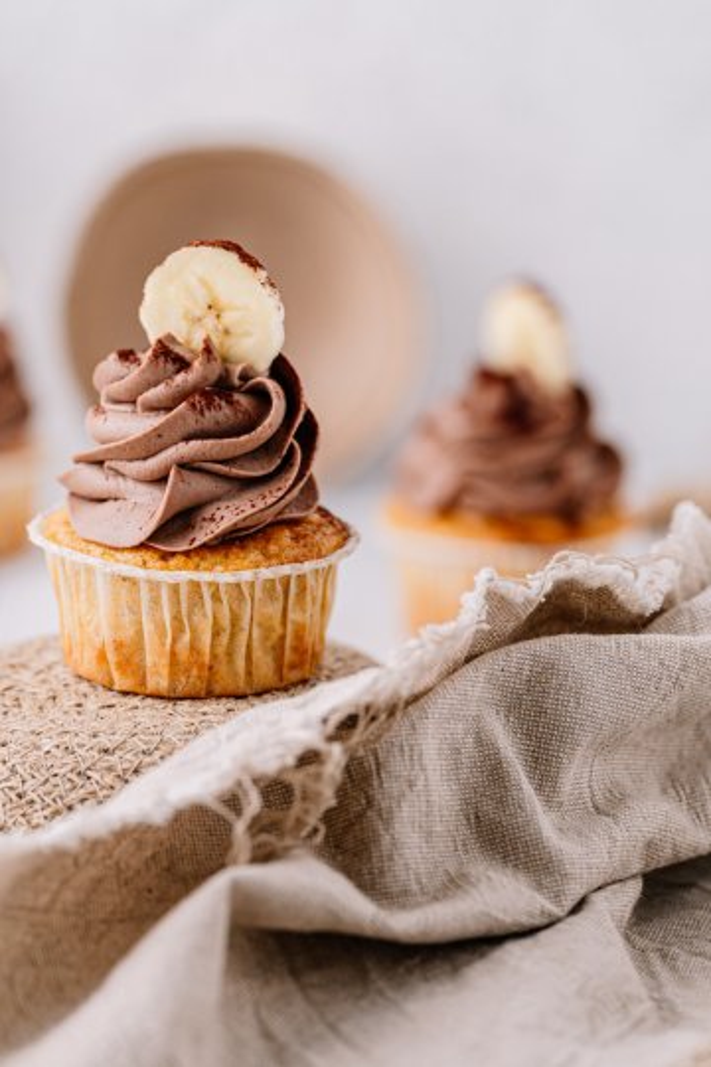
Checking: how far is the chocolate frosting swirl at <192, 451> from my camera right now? Its depth is about 44.3 centimeters.
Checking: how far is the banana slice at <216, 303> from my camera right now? Its depth is about 43.9 centimeters.
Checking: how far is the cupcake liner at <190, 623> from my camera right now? Its depth is about 45.2 centimeters.
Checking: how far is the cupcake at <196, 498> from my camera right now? Its depth is about 44.6 centimeters.
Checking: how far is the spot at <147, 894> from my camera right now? Its depth is about 38.9 centimeters.
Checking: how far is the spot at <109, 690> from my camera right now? Its depth is about 45.5 centimeters.
